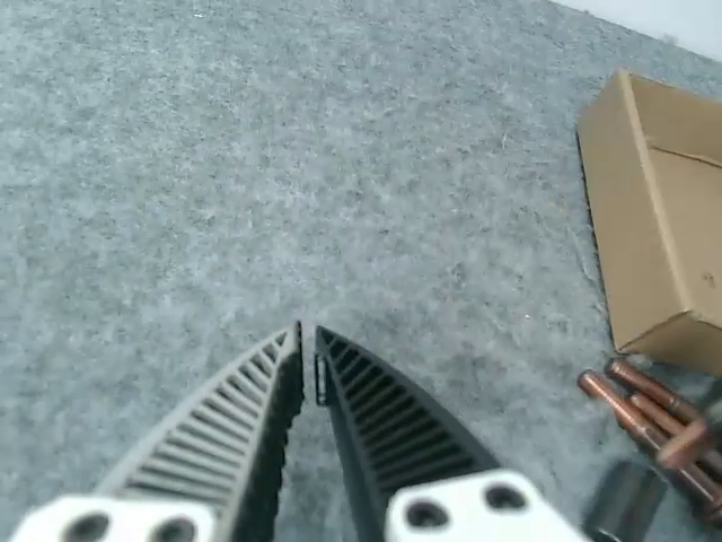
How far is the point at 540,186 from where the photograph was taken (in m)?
0.271

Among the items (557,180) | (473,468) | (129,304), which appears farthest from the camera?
(557,180)

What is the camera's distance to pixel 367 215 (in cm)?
22.7

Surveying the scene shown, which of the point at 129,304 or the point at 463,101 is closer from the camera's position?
the point at 129,304

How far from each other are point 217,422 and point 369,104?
0.210 meters

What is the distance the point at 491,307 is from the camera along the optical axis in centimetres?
21.7

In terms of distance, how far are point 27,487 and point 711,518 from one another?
23.3 cm

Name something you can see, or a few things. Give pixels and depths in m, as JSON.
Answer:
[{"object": "loose bolts", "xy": [645, 413], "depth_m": 0.201}]

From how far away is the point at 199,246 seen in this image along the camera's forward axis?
196 millimetres

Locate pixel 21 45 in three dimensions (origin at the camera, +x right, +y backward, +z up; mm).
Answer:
(-143, -221, 97)

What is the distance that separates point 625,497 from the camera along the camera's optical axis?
176 millimetres

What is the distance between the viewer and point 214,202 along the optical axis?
207 millimetres

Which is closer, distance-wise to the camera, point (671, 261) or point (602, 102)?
point (671, 261)

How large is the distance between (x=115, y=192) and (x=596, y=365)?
0.208 m

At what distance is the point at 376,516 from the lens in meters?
0.079

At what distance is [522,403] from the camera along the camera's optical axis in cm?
20.0

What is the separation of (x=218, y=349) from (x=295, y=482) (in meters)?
0.051

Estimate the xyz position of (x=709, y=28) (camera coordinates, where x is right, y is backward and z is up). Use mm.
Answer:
(287, -407, 194)
